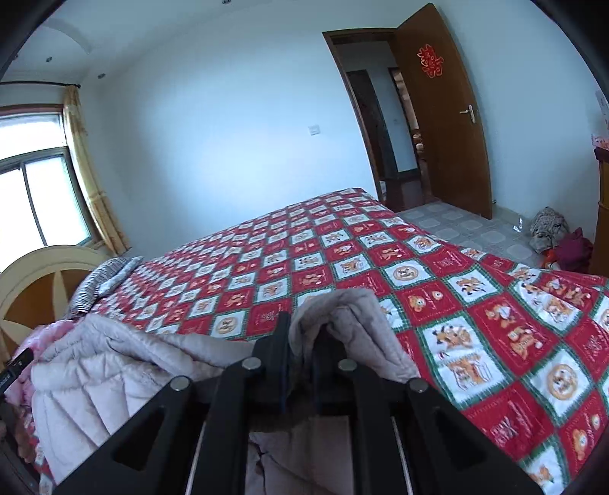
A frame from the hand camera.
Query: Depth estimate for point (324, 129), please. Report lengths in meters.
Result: 1.95 m.
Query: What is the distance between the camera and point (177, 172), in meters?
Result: 2.00 m.
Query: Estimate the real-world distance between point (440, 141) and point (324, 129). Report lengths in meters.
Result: 1.22 m.
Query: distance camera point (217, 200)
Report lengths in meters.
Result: 2.16 m.
